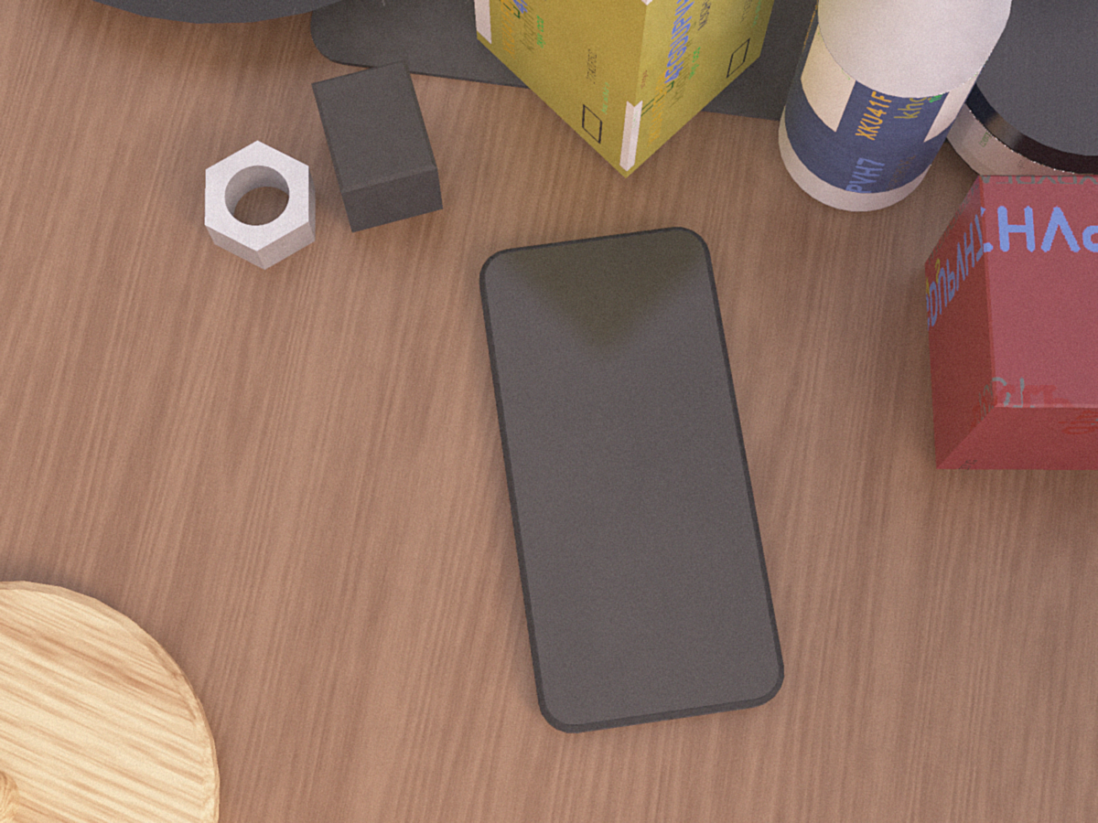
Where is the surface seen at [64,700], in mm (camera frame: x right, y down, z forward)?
(-140, 84, 505)

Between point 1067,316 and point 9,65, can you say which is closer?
point 1067,316

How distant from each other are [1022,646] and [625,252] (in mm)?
171

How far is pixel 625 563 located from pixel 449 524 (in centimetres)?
5.6

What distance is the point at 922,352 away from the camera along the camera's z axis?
550 mm

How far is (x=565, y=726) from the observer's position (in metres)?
0.51

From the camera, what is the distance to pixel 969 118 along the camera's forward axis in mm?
540

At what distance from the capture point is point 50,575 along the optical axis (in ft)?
1.74

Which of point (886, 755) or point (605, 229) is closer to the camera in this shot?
point (886, 755)

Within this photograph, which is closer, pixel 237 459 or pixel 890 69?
pixel 890 69

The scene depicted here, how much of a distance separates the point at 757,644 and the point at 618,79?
17.1cm

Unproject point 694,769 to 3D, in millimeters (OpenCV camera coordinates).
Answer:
(43, 106, 515)

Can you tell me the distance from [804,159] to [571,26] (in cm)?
9.0

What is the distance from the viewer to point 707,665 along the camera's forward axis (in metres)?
0.52

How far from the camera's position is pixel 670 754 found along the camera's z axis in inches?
20.31

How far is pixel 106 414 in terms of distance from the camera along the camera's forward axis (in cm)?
54.3

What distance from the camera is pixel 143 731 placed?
0.50 metres
